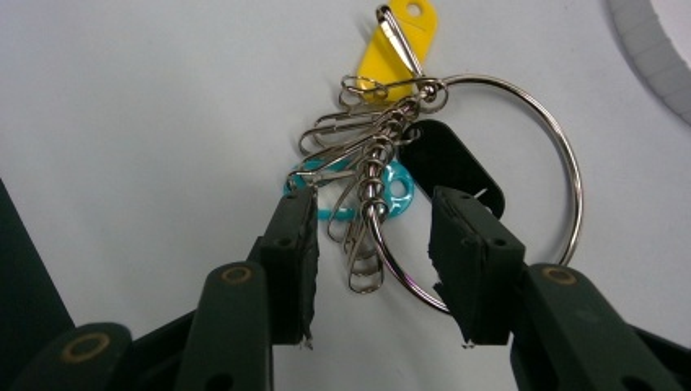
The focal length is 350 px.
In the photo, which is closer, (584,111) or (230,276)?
(230,276)

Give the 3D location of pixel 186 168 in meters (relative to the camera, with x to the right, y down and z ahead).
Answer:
(-0.058, -0.010, 0.131)

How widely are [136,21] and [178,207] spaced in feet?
0.239

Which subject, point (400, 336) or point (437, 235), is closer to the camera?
point (437, 235)

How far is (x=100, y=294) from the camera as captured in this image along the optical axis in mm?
127

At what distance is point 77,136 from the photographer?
13.0 cm

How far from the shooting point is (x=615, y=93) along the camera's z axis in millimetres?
143

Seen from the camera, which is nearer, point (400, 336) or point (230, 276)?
point (230, 276)

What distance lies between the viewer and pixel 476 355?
133mm

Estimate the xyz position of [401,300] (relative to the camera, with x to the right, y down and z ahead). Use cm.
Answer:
(2.2, 3.9, 13.3)

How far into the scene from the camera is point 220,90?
0.133m

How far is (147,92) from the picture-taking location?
132 mm

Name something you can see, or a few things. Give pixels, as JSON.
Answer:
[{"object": "large silver key ring", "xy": [522, 188]}]

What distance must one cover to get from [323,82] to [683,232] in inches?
6.11

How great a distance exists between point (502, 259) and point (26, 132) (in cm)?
16.3

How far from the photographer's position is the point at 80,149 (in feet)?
0.424

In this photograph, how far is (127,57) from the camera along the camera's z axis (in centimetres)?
13.2
